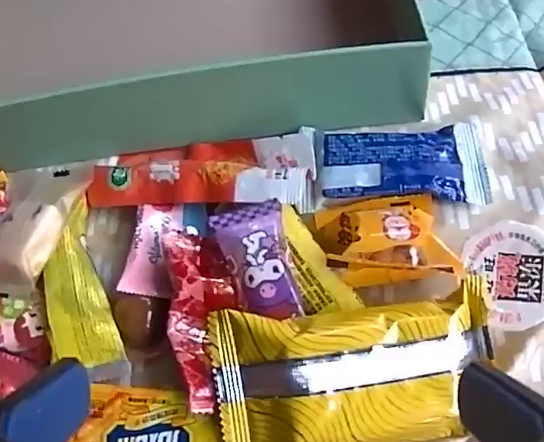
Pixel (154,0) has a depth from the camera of 40 centimetres.
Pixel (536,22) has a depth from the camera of 33 centimetres.
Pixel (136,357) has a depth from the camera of 25 centimetres.
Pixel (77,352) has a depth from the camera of 24 centimetres.
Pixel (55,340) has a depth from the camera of 24 centimetres.
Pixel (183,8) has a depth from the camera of 38 centimetres.
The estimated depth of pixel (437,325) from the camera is 20 centimetres.
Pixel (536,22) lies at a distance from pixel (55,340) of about 34 centimetres.
